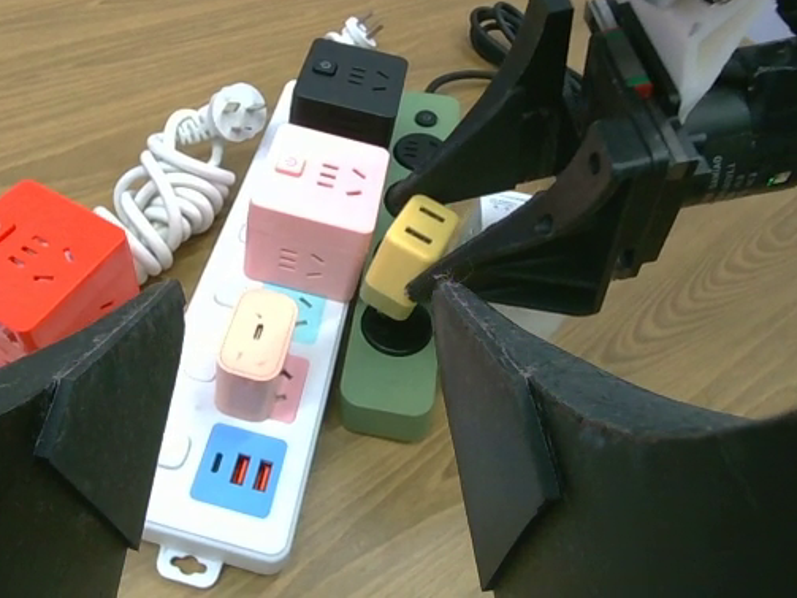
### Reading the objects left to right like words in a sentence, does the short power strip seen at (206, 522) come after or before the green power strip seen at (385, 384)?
before

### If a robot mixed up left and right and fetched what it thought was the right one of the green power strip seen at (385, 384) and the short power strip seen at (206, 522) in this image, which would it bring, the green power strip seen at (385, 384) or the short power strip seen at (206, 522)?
the short power strip

